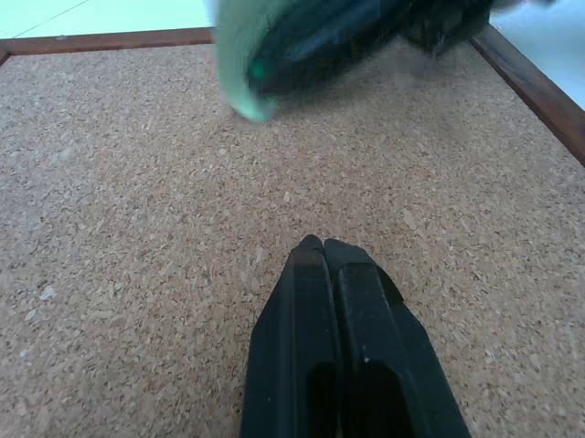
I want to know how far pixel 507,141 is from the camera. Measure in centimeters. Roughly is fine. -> 14 cm
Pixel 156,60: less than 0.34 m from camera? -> yes
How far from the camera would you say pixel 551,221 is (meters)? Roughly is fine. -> 0.12 m
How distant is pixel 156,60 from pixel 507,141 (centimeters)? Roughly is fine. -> 18 cm
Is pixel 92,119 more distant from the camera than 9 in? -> no
